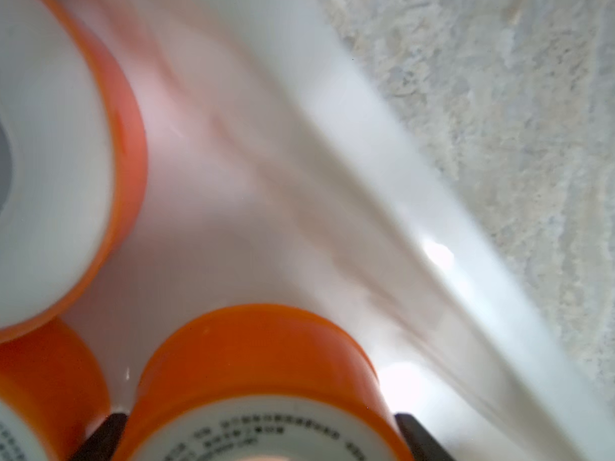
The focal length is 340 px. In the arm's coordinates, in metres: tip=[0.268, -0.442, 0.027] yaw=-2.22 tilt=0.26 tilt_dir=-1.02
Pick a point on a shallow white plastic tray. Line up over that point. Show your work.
Shallow white plastic tray: pixel (298, 209)
Going straight down, the gripper lands at: (256, 391)
Offset right in the picture ~ 0.013 m
Offset up in the picture ~ 0.056 m
Picture right, in the arm's axes = (cos(yaw), sin(yaw)) = (cos(-2.22), sin(-2.22)) = (-0.605, -0.797)
Picture up, in the arm's axes = (-sin(yaw), cos(yaw)) = (0.797, -0.605)
Move = offset right * picture right + offset up * picture up = 0.013 * (-0.605, -0.797) + 0.056 * (0.797, -0.605) = (0.037, -0.044) m
Target = tip + move = (0.268, -0.442) + (0.037, -0.044) = (0.305, -0.486) m
Distance to move = sqrt(0.037**2 + (-0.044)**2) = 0.057 m
Lined up before the move (within 0.02 m)? 0.057 >= 0.02, so no
